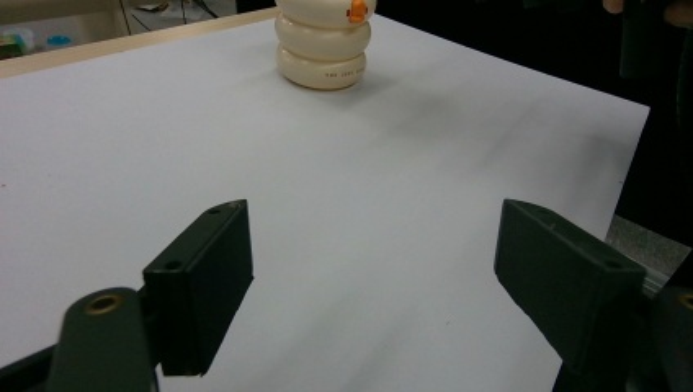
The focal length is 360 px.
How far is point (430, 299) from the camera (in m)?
0.208
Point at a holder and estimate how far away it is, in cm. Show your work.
Location: (324, 43)
Endpoints: (278, 44), (366, 44)
Apparent size = 366 - 278 = 88 px
Real size ≈ 9.0 cm
Distance = focal length · real size / apparent size = 360 · 9.0 / 88 = 36.8 cm
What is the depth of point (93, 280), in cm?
19.0
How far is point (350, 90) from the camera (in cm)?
39.0
